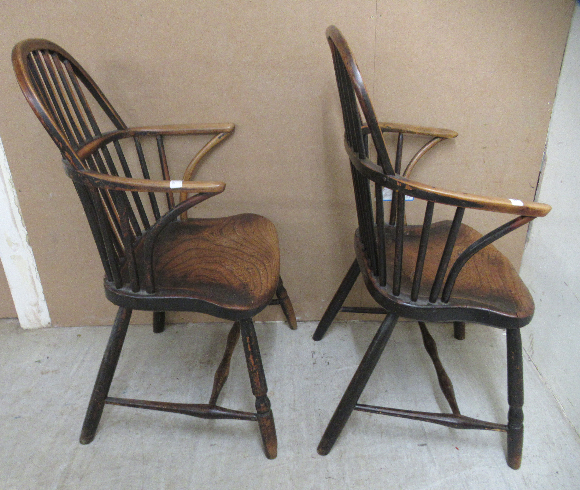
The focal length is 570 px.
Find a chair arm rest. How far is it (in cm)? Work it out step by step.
Location: (140, 183)
Endpoints: (66, 173), (223, 190)
Apparent size = sqrt((223 - 66)^2 + (190 - 173)^2) = 158 px
Actual size: about 33.9 cm
Distance from the camera = focal length * actual size / apparent size = 570 * 33.9 / 158 = 122.3 cm
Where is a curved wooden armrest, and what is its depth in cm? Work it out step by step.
Location: (443, 193)
Endpoints: (351, 162), (546, 214)
Apparent size = sqrt((546 - 351)^2 + (214 - 162)^2) = 202 px
Actual size: about 42.1 cm
Distance from the camera = focal length * actual size / apparent size = 570 * 42.1 / 202 = 118.8 cm
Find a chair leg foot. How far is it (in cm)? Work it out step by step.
Location: (259, 388)
Endpoints: (245, 318), (273, 459)
Apparent size = sqrt((273 - 245)^2 + (459 - 318)^2) = 144 px
Actual size: about 35.6 cm
Distance from the camera = focal length * actual size / apparent size = 570 * 35.6 / 144 = 140.9 cm
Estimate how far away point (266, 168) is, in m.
1.751
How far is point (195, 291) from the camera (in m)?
1.350
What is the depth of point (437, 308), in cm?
130.3
